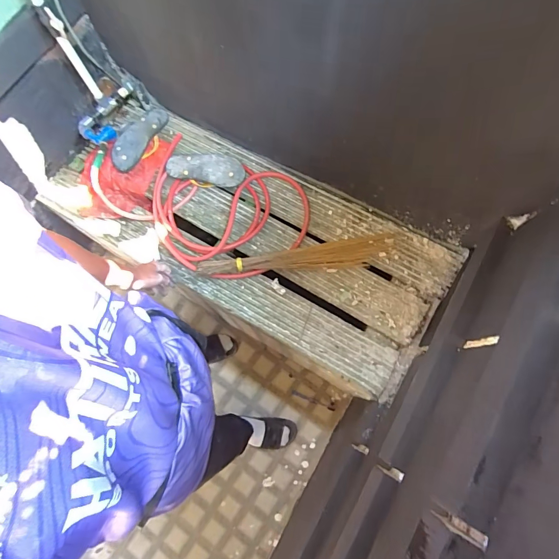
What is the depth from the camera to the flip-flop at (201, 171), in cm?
112.0
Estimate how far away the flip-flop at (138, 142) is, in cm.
117.5
